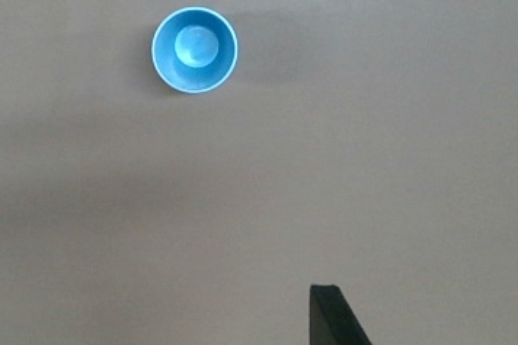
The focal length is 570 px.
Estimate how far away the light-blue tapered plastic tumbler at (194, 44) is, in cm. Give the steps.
Physical size ~ 8.9 cm
Edges: (194, 8), (194, 92)
Apparent size = 92 - 8 = 84 px
Distance from the camera = focal length * physical size / apparent size = 570 * 8.9 / 84 = 60.4 cm
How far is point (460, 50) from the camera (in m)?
0.603
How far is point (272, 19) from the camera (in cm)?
61.2
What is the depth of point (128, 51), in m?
0.627
